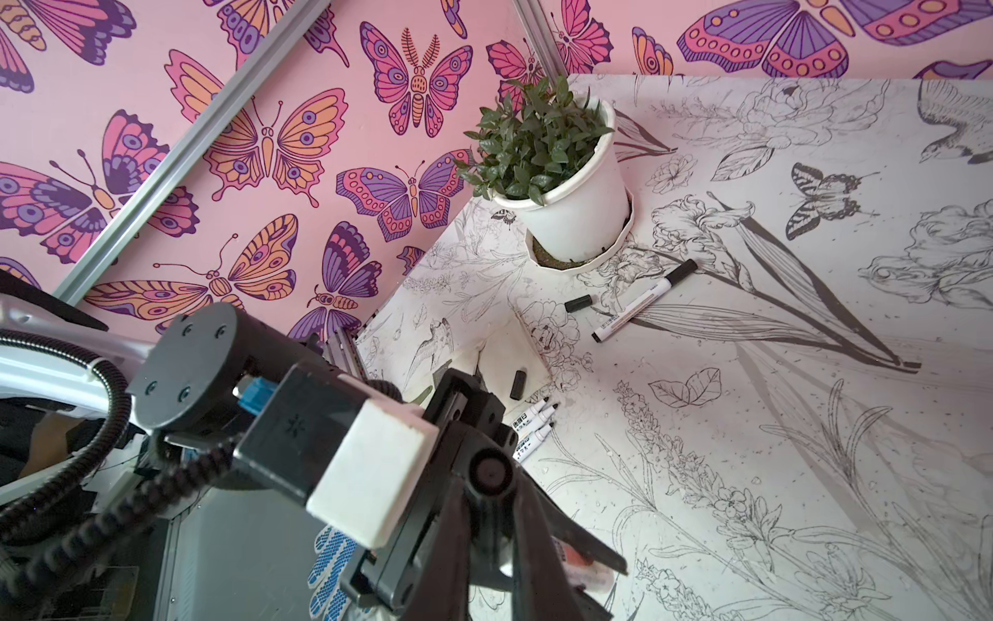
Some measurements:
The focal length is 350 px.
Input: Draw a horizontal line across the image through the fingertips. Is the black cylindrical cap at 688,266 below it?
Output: no
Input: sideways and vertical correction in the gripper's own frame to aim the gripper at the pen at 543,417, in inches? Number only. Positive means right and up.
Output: (+2.8, -8.3)
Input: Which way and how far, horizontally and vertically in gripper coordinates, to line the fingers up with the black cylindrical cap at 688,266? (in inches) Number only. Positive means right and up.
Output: (+9.2, -2.2)
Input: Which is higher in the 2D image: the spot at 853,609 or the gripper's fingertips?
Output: the gripper's fingertips
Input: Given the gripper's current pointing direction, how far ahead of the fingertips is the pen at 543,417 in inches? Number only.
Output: 9.8
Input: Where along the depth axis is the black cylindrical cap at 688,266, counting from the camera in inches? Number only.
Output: 15.7
